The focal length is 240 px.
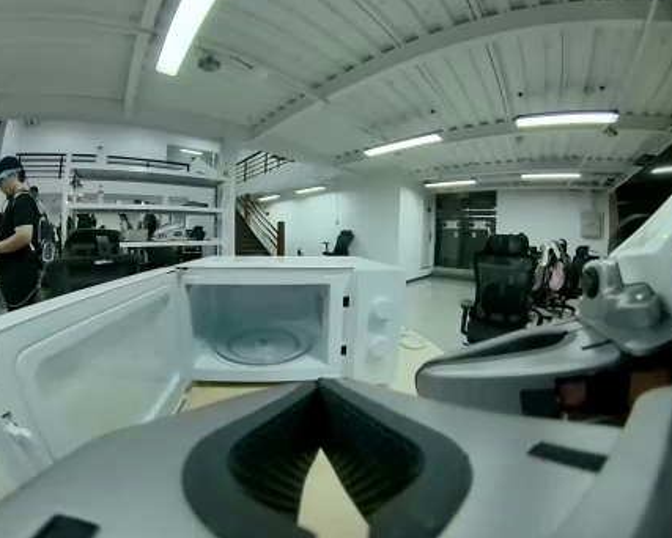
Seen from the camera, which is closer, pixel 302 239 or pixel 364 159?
pixel 364 159

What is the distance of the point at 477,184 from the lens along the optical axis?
5.021 m

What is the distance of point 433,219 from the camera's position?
18.490 ft

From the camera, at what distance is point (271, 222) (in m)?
6.360

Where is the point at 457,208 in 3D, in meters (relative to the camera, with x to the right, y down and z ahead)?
(2.925, -1.436, 5.340)

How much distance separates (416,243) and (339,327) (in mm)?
5275

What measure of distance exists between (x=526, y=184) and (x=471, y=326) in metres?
5.003

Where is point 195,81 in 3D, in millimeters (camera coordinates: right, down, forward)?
(-1565, -2164, 1999)

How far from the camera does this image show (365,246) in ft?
17.635

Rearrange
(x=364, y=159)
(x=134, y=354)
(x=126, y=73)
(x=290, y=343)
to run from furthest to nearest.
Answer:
1. (x=364, y=159)
2. (x=126, y=73)
3. (x=290, y=343)
4. (x=134, y=354)

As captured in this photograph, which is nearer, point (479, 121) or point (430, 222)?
point (479, 121)

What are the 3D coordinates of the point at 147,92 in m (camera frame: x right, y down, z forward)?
(-2.251, -2.161, 1.940)

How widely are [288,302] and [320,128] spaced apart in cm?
369.3

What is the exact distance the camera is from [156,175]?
2244 mm

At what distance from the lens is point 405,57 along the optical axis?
1725 mm

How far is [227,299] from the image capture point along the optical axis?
0.661m

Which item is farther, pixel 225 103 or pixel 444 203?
pixel 444 203

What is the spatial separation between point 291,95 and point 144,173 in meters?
2.060

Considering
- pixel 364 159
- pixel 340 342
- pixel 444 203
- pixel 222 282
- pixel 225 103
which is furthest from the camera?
pixel 444 203

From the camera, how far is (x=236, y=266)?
417 millimetres

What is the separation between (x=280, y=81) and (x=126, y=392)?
116.79 inches

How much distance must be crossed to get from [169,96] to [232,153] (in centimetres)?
122.1

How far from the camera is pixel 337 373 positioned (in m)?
0.488
